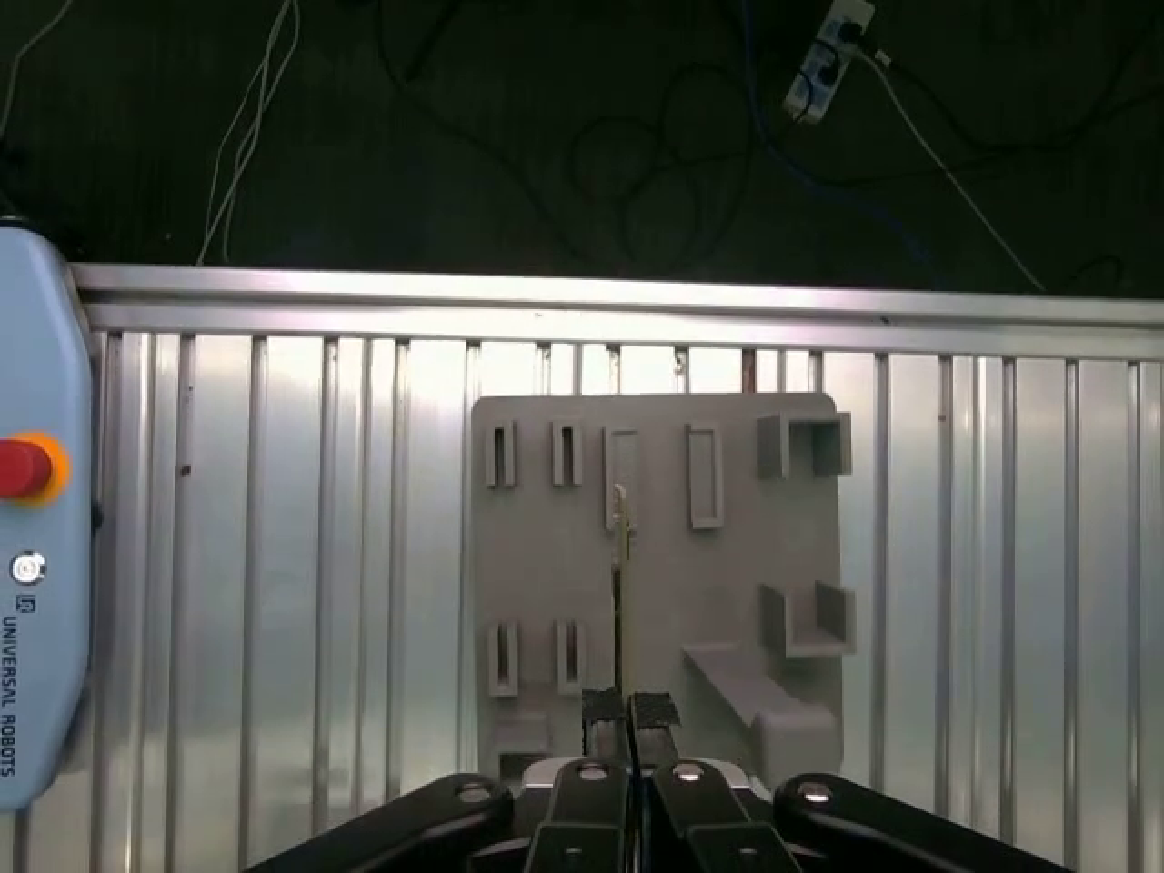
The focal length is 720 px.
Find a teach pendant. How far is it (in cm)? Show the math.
Position in the image: (39, 546)
Edge pixels: (47, 242), (47, 788)
Size in pixels = 788 - 242 = 546 px
Physical size: about 27.9 cm
Distance = focal length * physical size / size in pixels = 720 * 27.9 / 546 = 36.8 cm
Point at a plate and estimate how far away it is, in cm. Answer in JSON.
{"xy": [548, 566], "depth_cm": 40.1}
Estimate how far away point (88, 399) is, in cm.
37.0
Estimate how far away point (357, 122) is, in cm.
123.0
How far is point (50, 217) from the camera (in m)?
1.198
